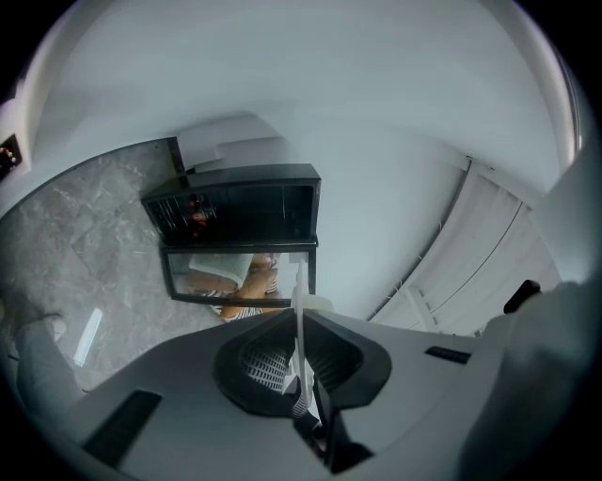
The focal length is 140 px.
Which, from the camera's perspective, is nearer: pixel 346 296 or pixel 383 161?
pixel 383 161

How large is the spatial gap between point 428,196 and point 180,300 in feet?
7.61

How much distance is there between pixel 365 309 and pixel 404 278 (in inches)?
43.22

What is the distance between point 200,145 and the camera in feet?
2.44

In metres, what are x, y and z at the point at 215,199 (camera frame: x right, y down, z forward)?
(-0.589, -0.284, 0.873)

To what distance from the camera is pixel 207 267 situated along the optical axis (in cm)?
80.7

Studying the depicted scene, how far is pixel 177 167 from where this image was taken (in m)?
0.78

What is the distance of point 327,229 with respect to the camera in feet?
4.30

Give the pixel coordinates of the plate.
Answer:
(301, 319)

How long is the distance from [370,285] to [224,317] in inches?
78.45

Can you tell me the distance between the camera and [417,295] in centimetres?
173.8

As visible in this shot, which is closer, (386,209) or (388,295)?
(386,209)

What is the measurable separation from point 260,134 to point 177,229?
84.5 centimetres

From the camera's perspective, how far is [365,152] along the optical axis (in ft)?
2.93

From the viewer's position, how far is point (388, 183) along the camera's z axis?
1050 mm

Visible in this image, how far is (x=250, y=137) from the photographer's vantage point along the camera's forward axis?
781 millimetres

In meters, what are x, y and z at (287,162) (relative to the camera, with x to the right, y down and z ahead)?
(-0.097, -0.545, 0.916)

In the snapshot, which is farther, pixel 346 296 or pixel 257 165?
pixel 346 296
